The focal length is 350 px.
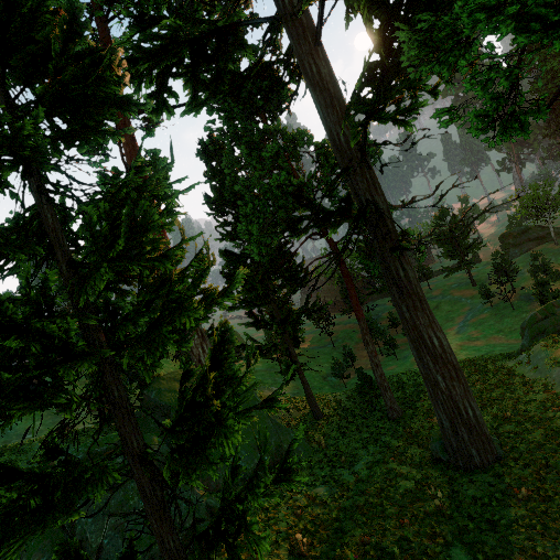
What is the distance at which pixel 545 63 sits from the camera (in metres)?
49.0

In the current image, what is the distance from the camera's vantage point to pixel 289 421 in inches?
1172

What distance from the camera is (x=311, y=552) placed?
12.4 metres

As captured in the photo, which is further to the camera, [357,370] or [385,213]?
[357,370]

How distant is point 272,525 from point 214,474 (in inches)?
445

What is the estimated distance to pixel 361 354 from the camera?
51.1m

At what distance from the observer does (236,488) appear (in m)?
18.8

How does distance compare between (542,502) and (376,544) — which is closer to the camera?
(376,544)

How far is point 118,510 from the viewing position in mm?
12196

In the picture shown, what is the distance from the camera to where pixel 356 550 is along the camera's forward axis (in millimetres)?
12179

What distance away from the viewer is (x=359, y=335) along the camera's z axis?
57.8 metres

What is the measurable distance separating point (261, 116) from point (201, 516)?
2234 cm

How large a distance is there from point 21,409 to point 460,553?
40.7ft

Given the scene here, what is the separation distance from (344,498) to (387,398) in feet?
37.4

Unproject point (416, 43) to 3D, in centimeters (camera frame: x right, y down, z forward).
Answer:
(313, -549, 795)

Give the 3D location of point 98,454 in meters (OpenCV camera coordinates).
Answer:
(-6.66, 6.32, 13.04)

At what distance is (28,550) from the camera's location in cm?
1149

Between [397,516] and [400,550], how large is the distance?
263 centimetres

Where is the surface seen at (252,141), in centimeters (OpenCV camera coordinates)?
(-178, -894, 2199)

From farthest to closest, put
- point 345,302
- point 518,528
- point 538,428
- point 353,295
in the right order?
point 345,302, point 353,295, point 538,428, point 518,528

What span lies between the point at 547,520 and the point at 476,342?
1219 inches

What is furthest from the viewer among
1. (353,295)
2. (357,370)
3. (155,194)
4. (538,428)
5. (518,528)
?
(357,370)

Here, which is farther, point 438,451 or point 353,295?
point 353,295
